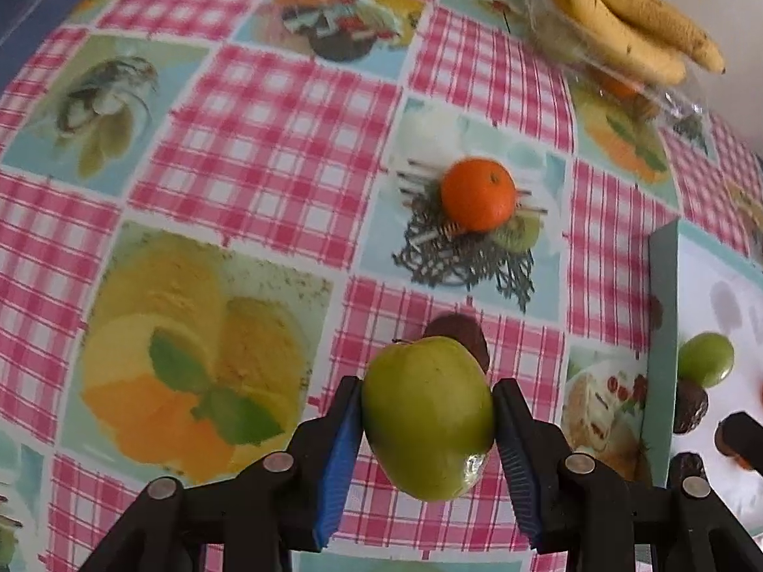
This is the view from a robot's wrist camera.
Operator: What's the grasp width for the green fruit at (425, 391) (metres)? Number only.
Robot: 0.035
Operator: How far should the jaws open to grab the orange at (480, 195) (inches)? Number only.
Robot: 1.5
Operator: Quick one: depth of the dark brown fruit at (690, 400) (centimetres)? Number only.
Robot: 19.6
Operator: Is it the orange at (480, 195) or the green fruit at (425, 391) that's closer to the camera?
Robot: green fruit
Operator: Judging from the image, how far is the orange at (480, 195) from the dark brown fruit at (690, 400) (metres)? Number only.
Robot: 0.176
